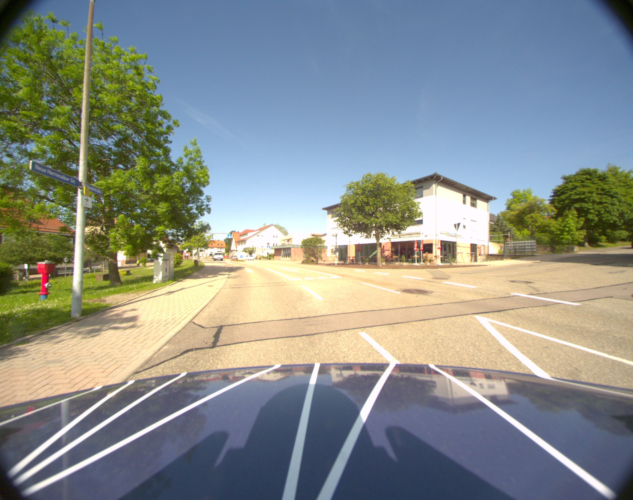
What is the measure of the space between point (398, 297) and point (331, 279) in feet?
19.1

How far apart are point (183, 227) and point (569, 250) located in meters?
40.0

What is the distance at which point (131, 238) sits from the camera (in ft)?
27.2

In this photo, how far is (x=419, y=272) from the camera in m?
16.8

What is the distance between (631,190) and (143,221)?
52.5 metres

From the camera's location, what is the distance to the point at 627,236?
37.3m

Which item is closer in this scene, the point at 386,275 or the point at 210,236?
the point at 386,275

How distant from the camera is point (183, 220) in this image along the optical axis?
1175 cm

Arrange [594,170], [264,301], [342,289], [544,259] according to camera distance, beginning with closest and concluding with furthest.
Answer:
1. [264,301]
2. [342,289]
3. [544,259]
4. [594,170]

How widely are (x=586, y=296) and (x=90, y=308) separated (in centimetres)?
1582

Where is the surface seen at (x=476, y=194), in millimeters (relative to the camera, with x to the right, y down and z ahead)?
(19535, -7141, 27307)

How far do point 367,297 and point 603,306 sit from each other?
6.82 metres

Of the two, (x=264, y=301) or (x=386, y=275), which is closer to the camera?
(x=264, y=301)

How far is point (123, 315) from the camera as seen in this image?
570 centimetres

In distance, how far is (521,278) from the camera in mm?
12298

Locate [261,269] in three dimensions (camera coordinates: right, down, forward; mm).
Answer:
(-5309, 1640, 20919)

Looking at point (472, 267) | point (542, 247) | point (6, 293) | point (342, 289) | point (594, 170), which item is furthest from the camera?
point (594, 170)

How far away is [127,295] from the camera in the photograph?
8.66m

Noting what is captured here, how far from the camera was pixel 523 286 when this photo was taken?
1014cm

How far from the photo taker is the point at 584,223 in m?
29.9

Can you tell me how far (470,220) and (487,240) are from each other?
512cm

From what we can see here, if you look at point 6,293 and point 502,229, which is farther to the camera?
point 502,229

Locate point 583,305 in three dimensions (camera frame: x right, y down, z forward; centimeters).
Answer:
(812, 160, 679)
